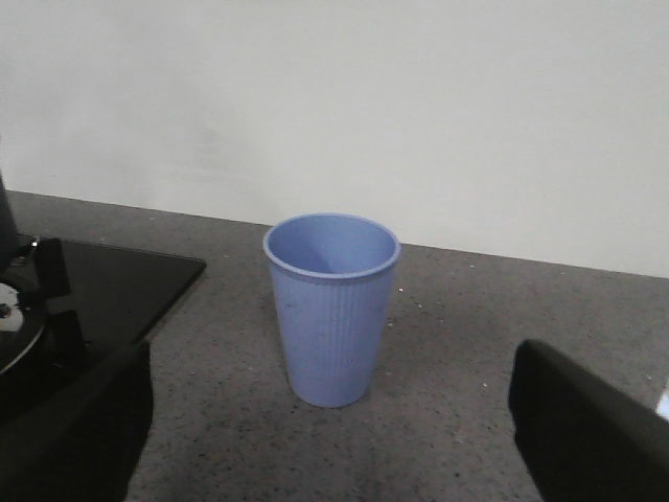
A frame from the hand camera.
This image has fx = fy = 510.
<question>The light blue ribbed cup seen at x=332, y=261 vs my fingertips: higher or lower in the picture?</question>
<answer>higher</answer>
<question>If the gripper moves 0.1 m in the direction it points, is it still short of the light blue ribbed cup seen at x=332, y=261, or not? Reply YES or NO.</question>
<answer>YES</answer>
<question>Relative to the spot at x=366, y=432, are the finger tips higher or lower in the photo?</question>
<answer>higher</answer>
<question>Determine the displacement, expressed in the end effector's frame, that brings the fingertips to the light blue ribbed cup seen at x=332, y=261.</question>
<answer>left by 0.001 m, down by 0.067 m, forward by 0.226 m</answer>
